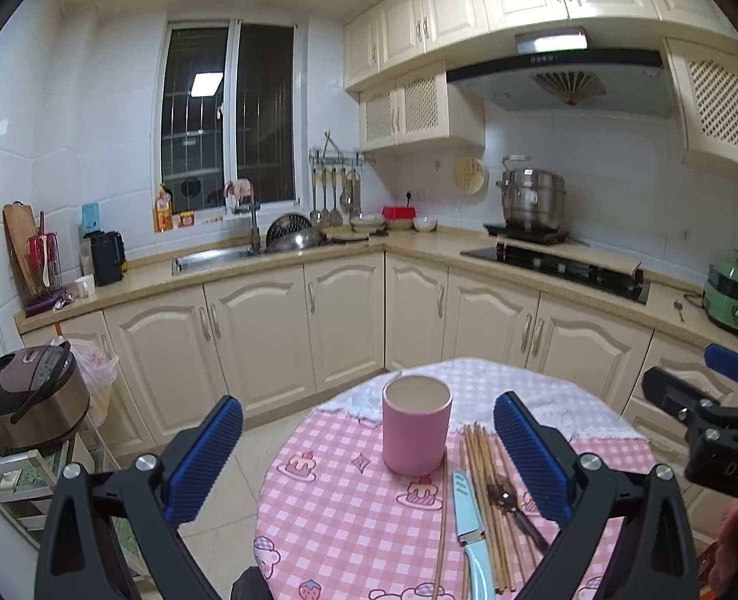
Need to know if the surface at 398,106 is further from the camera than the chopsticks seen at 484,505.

yes

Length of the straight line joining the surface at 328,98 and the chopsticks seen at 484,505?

2.11 meters

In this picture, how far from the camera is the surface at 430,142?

1.52 meters

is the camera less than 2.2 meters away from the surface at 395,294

yes

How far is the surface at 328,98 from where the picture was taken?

1.66 meters

